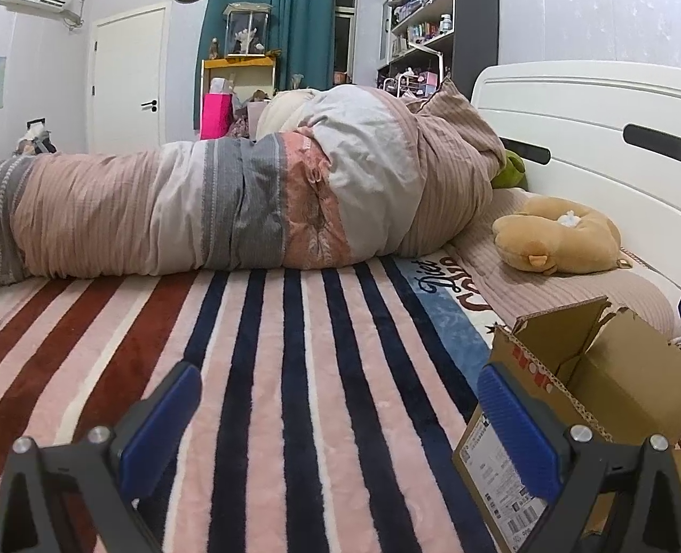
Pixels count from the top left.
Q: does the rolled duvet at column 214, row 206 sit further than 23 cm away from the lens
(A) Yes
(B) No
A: (A)
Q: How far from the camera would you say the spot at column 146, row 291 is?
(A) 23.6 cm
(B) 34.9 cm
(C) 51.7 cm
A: (C)
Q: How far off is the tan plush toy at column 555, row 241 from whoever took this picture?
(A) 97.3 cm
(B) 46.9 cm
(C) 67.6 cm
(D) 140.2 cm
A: (B)
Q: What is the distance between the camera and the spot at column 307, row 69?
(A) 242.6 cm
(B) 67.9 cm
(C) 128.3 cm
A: (A)
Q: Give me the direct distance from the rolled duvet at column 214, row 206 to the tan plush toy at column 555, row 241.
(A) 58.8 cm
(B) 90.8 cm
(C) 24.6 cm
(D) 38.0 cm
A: (A)
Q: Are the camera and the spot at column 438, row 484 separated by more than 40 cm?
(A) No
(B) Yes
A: (A)
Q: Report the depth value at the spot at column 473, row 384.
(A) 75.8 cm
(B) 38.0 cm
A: (B)
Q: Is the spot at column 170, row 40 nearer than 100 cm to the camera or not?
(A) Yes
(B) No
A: (B)
